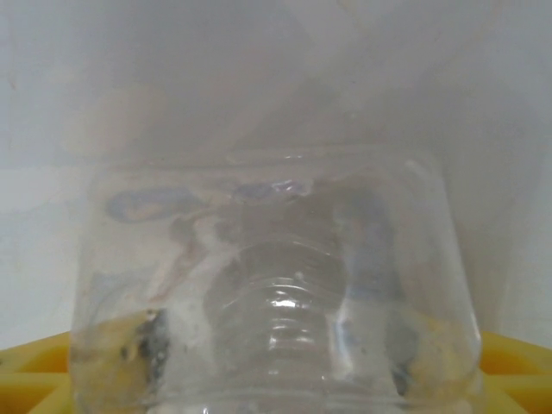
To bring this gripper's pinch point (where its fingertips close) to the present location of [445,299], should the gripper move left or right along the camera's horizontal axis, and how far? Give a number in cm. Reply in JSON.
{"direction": "right", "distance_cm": 4.3}

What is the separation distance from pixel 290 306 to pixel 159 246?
0.148 feet

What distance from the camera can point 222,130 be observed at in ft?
0.324

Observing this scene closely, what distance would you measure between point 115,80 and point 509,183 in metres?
0.115

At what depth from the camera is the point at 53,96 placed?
4.56 inches

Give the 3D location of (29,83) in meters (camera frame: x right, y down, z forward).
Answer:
(-0.086, -0.043, 0.118)

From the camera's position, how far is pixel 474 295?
8.6 cm

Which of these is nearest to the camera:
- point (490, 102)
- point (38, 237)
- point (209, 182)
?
point (490, 102)

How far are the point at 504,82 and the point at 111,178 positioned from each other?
0.115m

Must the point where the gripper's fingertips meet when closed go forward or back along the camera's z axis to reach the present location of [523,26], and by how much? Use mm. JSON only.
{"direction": "back", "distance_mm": 22}

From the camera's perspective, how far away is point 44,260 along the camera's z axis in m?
0.133

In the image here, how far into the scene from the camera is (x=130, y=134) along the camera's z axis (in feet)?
0.358

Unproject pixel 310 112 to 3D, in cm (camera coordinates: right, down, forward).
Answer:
(1.0, -2.5, 9.0)

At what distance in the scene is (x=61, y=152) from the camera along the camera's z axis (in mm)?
119

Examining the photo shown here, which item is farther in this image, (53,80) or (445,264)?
(53,80)

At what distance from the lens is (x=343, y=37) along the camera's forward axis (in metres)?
0.084

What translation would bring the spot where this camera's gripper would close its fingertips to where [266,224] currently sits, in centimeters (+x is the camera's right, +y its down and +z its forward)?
(-0.4, -2.9, 0.1)

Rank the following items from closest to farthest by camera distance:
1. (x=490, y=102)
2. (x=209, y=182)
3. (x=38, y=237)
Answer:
(x=490, y=102)
(x=209, y=182)
(x=38, y=237)

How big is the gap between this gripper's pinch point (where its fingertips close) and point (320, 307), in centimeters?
1.3

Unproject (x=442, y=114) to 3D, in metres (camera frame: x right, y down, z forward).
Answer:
(0.040, -0.022, 0.080)

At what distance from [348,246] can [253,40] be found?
6.1 cm

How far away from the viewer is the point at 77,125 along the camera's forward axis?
11.5 cm

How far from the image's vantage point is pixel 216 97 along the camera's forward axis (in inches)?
3.83

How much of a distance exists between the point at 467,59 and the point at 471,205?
3.4 centimetres

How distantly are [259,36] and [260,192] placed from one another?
4.2cm

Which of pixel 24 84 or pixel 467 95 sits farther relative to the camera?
pixel 24 84
